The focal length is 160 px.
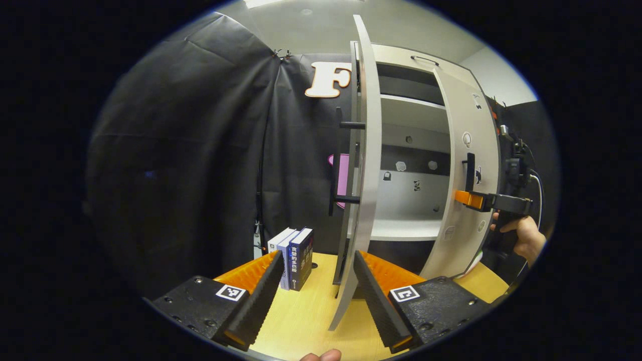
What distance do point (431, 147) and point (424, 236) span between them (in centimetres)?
46.4

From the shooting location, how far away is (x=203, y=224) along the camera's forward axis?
1.475 feet

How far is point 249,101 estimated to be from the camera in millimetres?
537

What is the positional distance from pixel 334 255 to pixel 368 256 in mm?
740

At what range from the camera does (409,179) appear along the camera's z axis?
0.608 meters

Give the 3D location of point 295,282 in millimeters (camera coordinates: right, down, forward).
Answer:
(-88, 394, 456)

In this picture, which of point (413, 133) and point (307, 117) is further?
point (307, 117)

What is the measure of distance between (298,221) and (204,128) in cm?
60.5

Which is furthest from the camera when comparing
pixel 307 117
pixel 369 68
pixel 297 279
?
pixel 307 117

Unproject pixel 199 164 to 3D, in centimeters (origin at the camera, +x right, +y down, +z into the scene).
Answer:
(-39.2, -6.7, 40.9)

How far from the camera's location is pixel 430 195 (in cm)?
59.5

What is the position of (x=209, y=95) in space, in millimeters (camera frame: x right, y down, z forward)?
(-379, -342, 370)

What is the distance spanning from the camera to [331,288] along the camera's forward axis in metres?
0.492

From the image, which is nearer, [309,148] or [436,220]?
[436,220]

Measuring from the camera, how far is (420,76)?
377 millimetres

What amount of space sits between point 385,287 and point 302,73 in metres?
0.962

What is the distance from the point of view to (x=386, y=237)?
374 mm

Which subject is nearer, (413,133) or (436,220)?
(436,220)

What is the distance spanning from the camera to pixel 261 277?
90mm

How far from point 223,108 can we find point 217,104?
0.030 meters

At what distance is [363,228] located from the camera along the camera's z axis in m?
0.144

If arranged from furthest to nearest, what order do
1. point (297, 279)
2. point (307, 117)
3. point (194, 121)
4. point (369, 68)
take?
1. point (307, 117)
2. point (297, 279)
3. point (194, 121)
4. point (369, 68)

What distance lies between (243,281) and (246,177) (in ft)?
1.933
